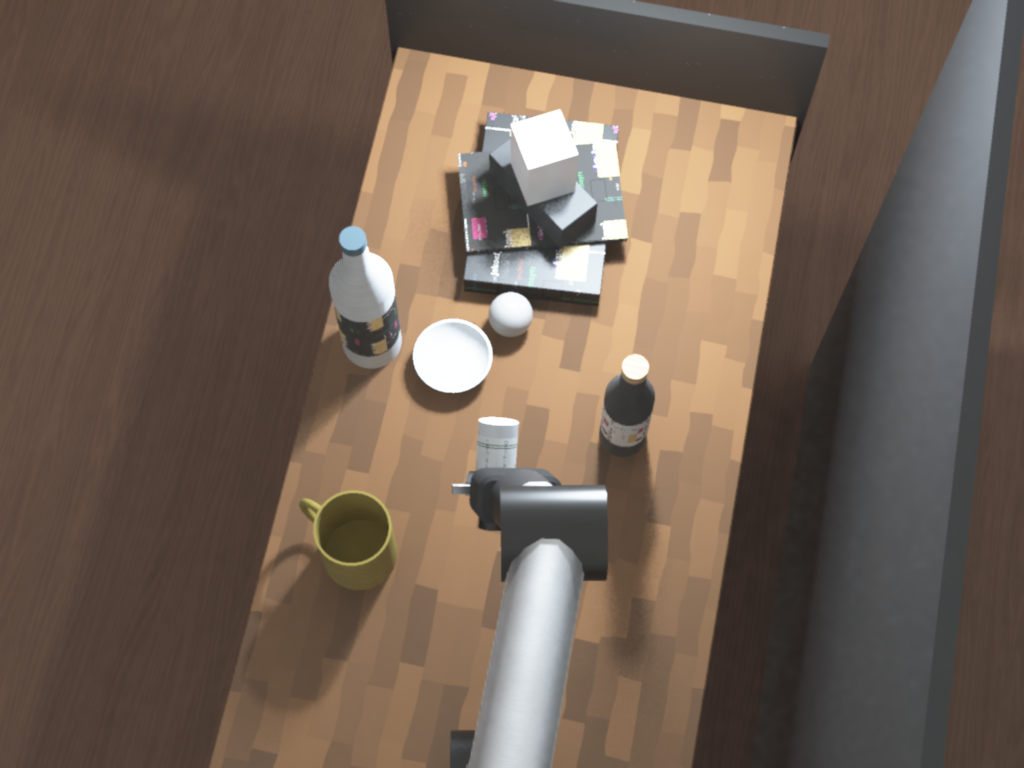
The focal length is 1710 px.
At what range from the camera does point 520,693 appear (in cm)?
149.1

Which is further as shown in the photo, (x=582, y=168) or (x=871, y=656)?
(x=582, y=168)

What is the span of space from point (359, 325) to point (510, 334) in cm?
21.5

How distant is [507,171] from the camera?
2.182 metres

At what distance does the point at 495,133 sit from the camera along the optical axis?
7.467 ft

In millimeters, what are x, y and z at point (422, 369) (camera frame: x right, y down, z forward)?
(-114, -18, 2176)

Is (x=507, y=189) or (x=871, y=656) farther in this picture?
(x=507, y=189)

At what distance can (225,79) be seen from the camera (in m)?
3.356

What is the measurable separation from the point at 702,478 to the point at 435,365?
36.8cm

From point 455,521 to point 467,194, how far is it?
43.2cm

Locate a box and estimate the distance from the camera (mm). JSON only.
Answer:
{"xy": [543, 157], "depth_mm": 2079}

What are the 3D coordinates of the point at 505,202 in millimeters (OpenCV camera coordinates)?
(-8, -236, 2228)

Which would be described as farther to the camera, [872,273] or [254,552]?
[254,552]

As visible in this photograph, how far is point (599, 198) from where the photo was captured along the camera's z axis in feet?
7.319

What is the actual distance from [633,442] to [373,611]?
379mm

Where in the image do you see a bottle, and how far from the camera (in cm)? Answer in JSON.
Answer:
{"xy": [627, 409], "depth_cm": 201.0}

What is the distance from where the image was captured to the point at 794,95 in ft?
7.480

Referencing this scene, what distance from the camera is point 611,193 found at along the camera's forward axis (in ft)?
7.328

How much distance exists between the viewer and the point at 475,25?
2.278m
